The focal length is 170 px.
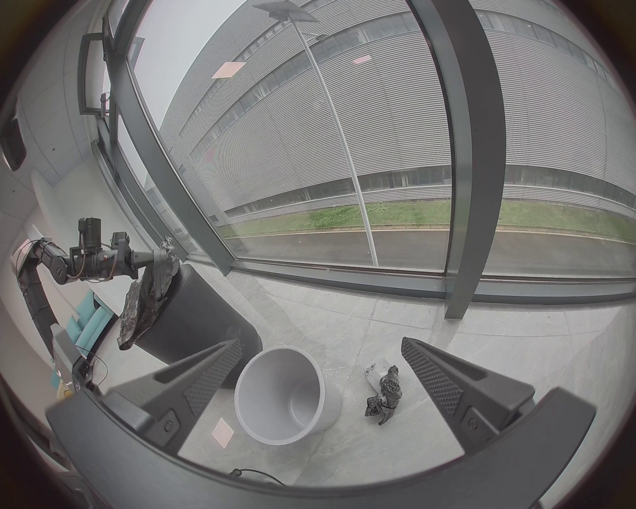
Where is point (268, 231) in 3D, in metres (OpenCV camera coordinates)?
(-0.261, -0.126, 0.899)

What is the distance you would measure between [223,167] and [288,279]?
680 mm

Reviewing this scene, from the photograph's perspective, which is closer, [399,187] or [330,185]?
[399,187]

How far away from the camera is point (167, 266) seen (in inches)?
15.25

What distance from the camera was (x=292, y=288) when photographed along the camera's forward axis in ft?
2.976

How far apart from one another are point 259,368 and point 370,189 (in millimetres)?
607

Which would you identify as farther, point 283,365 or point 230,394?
point 230,394

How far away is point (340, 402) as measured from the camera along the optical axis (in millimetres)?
406

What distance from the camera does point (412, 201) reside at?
0.468 metres

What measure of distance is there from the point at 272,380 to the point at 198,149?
1.063 meters

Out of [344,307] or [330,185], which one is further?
[344,307]

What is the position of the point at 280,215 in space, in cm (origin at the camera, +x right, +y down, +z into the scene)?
(-17.2, -18.1, 77.3)

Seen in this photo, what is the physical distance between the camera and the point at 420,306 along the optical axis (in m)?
0.569

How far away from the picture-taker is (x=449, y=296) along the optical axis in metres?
0.453

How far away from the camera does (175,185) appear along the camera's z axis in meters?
0.907

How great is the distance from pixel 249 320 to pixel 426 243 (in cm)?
88.2

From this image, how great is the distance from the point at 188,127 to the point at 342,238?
0.946 meters

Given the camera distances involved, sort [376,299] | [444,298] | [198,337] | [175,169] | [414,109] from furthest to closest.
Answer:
[175,169] → [376,299] → [444,298] → [198,337] → [414,109]

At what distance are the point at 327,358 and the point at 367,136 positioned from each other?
2.333 ft

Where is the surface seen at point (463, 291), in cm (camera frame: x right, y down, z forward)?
(40.6, 9.9, 38.6)

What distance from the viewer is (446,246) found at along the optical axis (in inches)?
19.74

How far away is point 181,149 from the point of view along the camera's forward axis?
74.1 centimetres

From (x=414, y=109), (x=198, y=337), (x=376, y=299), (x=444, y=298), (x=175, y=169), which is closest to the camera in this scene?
(x=414, y=109)
